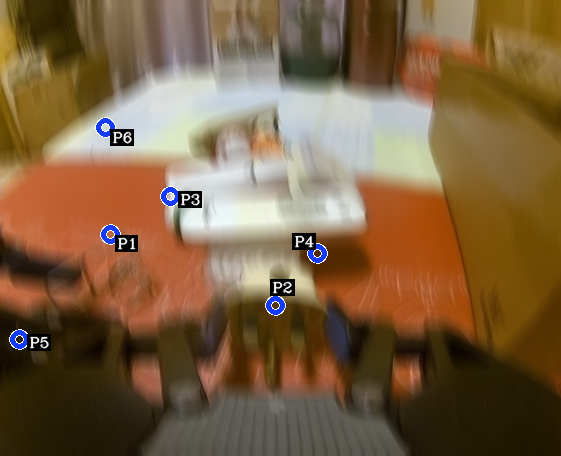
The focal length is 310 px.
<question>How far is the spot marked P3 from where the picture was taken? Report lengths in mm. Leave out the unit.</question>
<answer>268</answer>
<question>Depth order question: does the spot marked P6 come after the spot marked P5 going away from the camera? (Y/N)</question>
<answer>Y</answer>
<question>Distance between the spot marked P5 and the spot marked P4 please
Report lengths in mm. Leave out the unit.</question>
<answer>195</answer>
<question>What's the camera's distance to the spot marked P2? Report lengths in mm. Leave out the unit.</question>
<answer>121</answer>
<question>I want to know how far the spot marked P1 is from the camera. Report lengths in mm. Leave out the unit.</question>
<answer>245</answer>
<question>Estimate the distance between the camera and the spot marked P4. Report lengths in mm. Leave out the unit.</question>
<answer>228</answer>
